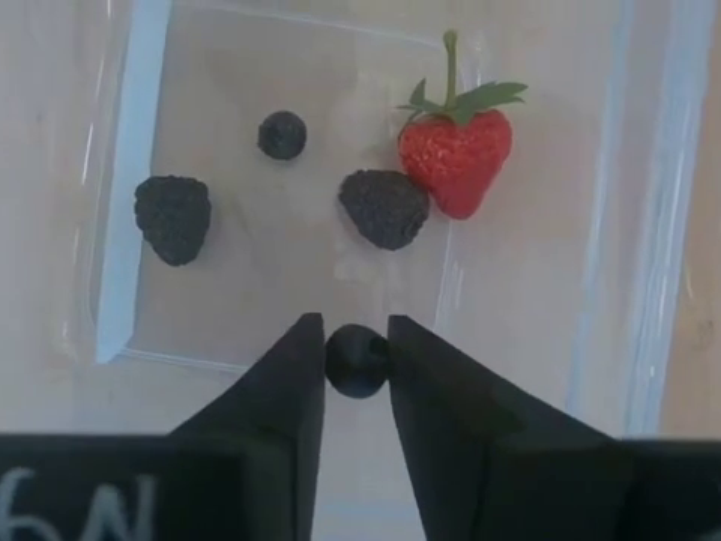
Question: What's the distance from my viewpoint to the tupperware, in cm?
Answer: 15.3 centimetres

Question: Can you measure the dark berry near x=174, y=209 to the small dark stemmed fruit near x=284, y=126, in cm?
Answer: 4.1 centimetres

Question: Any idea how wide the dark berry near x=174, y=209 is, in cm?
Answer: 2.0 centimetres

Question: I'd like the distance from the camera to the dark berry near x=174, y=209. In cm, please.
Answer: 13.6 centimetres

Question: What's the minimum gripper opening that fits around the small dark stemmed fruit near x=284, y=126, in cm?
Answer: 1.4 centimetres

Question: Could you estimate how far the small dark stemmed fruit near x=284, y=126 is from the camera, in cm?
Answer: 14.7 centimetres

